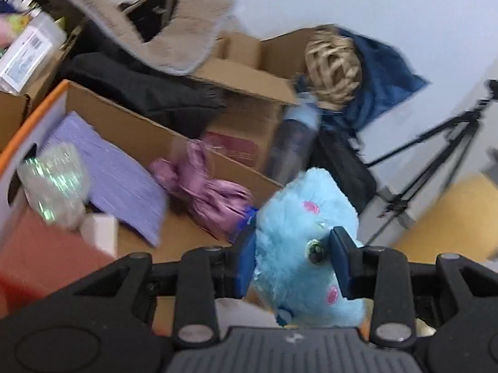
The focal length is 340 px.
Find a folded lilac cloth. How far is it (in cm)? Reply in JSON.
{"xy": [115, 162], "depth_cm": 28.6}
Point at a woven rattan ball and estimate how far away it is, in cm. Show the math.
Location: (334, 67)
Edges: (317, 29), (345, 103)
Size in pixels = sqrt((345 - 317)^2 + (103 - 29)^2) = 79 px
True size ≈ 20.7 cm
Depth = focal length * true size / size in pixels = 340 * 20.7 / 79 = 89.1 cm
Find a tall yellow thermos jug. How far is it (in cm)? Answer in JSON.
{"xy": [474, 212], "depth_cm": 44.3}
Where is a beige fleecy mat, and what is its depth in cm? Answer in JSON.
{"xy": [171, 30], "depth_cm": 47.6}
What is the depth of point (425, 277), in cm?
9.1
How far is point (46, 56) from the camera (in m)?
0.237
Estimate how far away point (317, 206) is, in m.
0.160
